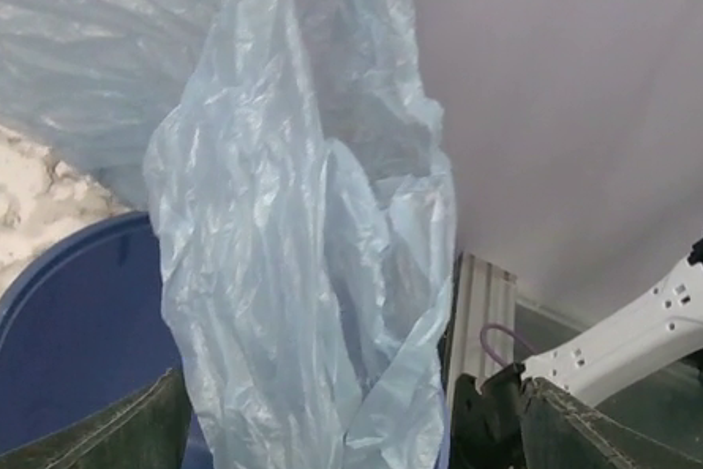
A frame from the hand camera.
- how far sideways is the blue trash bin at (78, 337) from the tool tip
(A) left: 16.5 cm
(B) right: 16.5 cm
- A
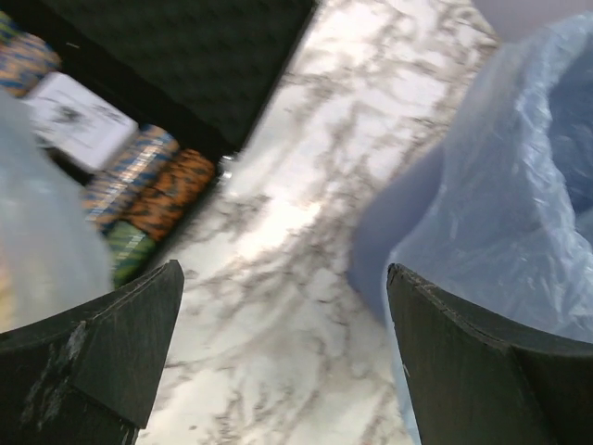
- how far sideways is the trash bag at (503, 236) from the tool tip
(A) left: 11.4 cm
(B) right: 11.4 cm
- B
